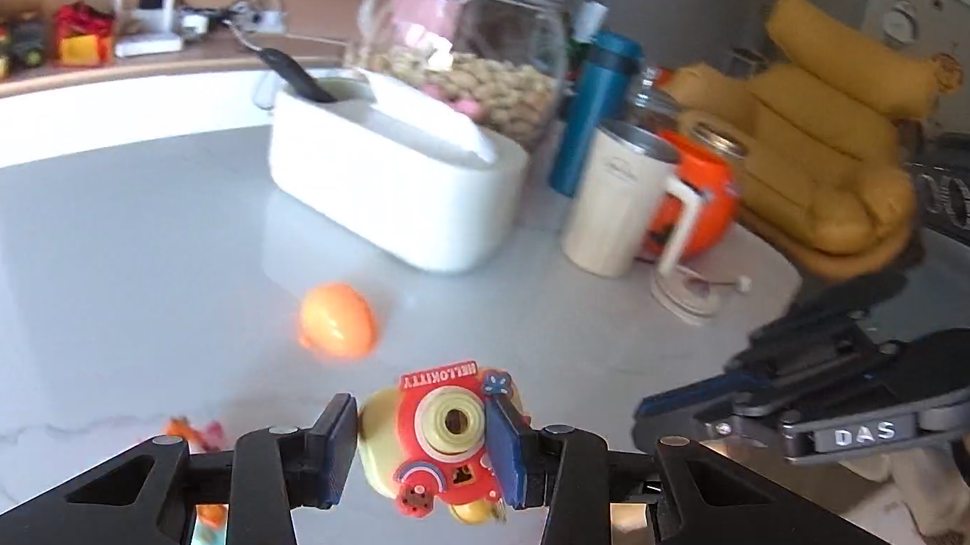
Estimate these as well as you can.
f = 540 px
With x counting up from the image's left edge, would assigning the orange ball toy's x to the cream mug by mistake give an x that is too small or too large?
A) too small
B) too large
A)
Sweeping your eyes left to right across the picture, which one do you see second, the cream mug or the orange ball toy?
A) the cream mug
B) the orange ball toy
A)
